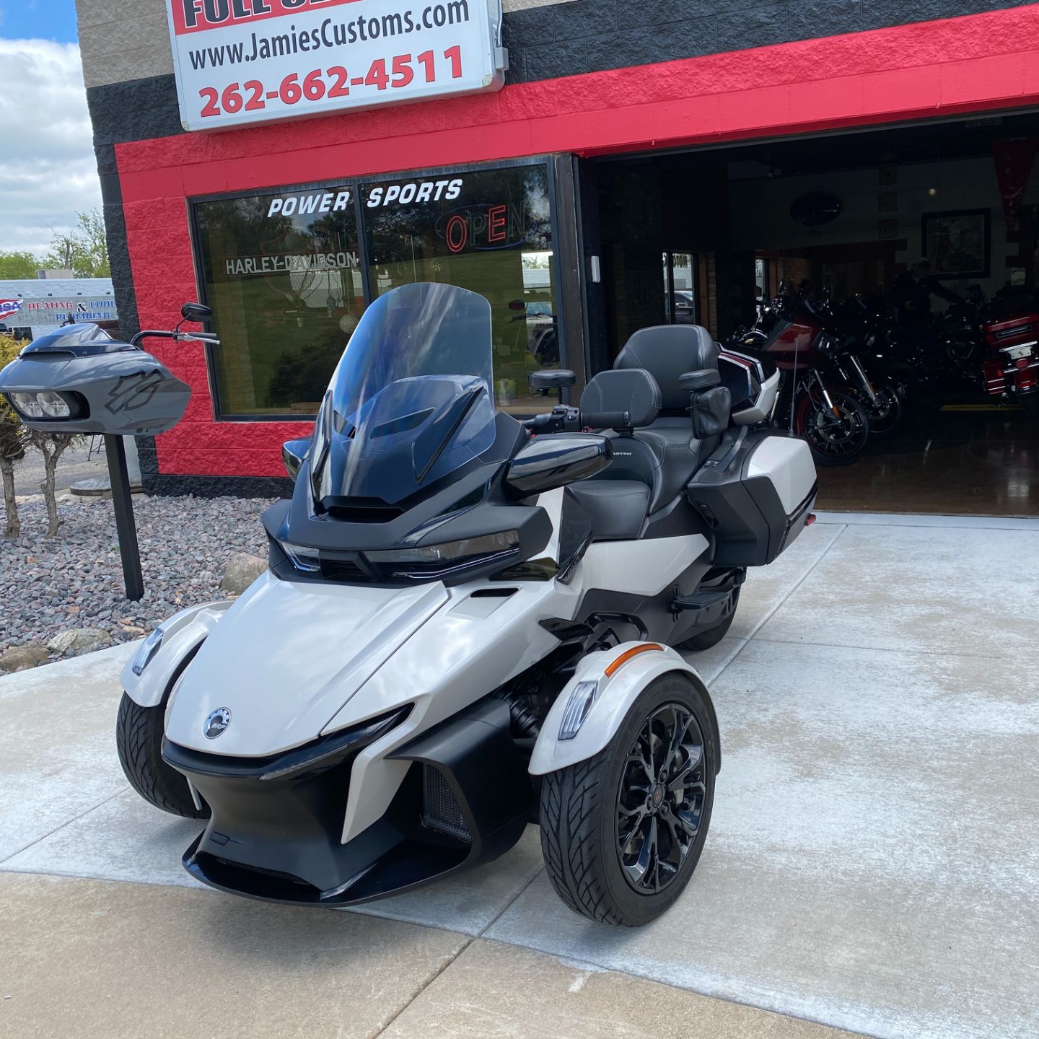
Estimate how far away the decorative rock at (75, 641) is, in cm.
518.4
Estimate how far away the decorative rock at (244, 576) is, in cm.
602.3
